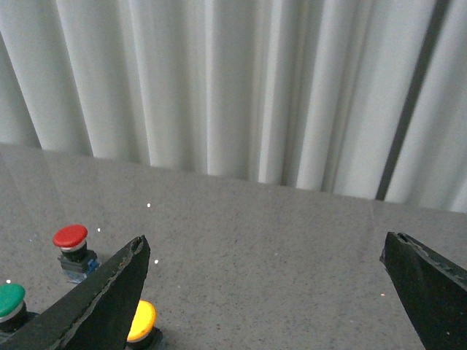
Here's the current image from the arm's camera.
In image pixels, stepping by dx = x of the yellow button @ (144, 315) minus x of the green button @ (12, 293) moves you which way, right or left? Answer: Right.
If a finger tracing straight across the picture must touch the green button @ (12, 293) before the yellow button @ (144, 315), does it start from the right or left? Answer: Left.
